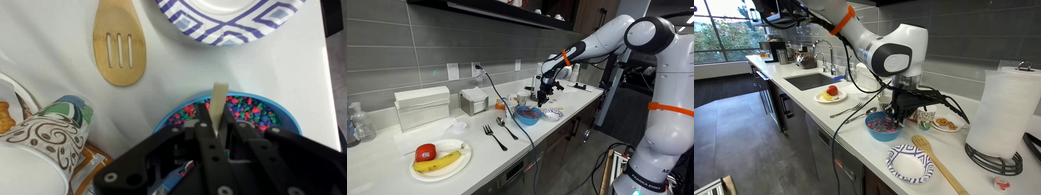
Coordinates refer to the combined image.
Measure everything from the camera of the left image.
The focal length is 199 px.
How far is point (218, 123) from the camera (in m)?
0.157
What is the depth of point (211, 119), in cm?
15.5
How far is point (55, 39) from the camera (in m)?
0.231
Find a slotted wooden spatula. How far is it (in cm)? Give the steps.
Position in the image: (119, 25)
Endpoints: (93, 43), (145, 43)
Size in pixels = 145 − 93 = 52 px
Real size ≈ 5.9 cm
Distance from the camera = focal length × real size / size in pixels = 199 × 5.9 / 52 = 22.6 cm
